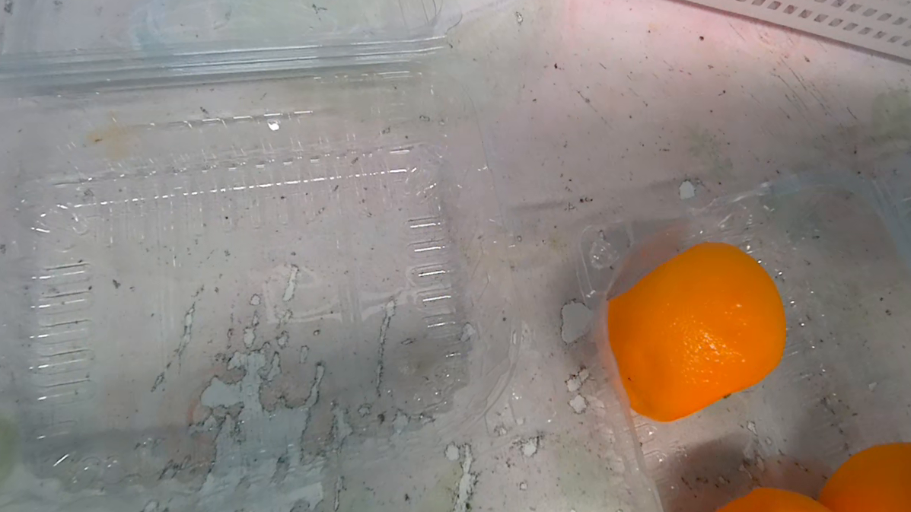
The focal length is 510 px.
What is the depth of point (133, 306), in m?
0.22
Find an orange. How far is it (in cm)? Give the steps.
Pixel: (698, 324)
Edges: (617, 364), (777, 291)
Span in pixels = sqrt((777 - 617)^2 + (364 - 291)^2) = 176 px
Real span ≈ 6.7 cm
Distance from the camera = focal length * real span / span in pixels = 510 * 6.7 / 176 = 19.4 cm
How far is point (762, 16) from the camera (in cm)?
32.6
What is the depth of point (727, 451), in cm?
24.5
